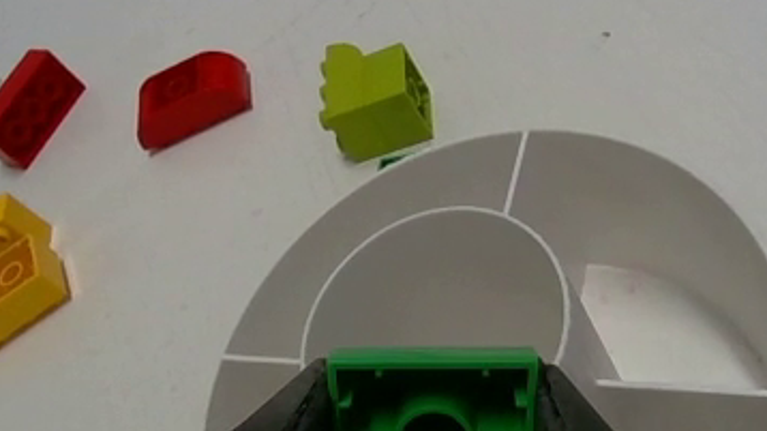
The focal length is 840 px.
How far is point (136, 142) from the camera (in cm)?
45.9
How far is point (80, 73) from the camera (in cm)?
51.7
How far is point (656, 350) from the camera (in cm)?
27.5
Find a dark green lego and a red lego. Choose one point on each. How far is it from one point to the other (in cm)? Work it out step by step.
Dark green lego: pixel (433, 421), depth ≈ 13.9 cm
Red lego: pixel (200, 93), depth ≈ 42.3 cm
Offset across the image ≈ 17.9 cm
Depth offset = 42.3 − 13.9 = 28.4 cm
Total distance = √(offset across the image² + depth offset²) = √(17.9² + 28.4²) = 33.6 cm
